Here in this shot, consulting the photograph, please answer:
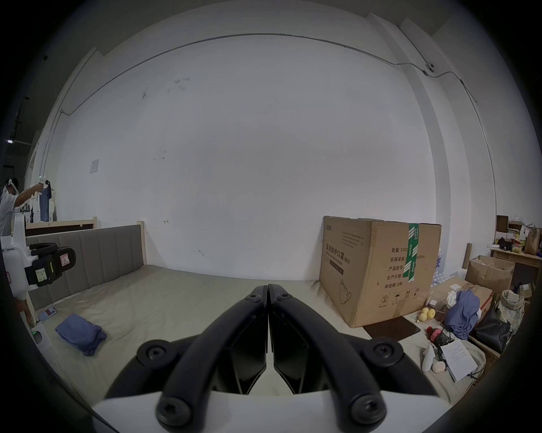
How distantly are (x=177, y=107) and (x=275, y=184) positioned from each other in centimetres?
121.7

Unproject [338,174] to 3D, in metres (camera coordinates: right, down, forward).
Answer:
(0.525, -0.332, 1.144)

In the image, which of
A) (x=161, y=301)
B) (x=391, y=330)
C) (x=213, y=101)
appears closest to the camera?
(x=391, y=330)

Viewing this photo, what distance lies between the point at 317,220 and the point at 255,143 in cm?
74.7

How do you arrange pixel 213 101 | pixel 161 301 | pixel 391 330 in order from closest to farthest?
1. pixel 391 330
2. pixel 161 301
3. pixel 213 101

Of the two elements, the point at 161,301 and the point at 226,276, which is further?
the point at 226,276

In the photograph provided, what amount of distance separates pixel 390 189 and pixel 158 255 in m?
2.109

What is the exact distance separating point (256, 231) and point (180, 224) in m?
0.610

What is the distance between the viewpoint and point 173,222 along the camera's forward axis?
45.10 inches

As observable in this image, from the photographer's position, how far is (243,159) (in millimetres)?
1139

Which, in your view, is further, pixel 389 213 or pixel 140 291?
pixel 389 213

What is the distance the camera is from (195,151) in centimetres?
112.9

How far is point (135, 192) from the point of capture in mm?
1129

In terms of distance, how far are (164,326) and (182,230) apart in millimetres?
799

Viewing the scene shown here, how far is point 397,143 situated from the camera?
3.698 ft

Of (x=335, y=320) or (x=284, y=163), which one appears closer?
(x=335, y=320)

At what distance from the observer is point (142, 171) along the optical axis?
1.124 metres

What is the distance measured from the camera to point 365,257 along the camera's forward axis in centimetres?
57.4

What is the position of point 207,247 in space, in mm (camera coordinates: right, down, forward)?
(-483, 237, 1154)

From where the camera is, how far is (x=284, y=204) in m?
1.153

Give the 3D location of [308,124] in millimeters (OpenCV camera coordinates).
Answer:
(300, -741, 1130)

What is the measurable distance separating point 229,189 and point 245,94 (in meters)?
0.874

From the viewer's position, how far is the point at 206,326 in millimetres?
546
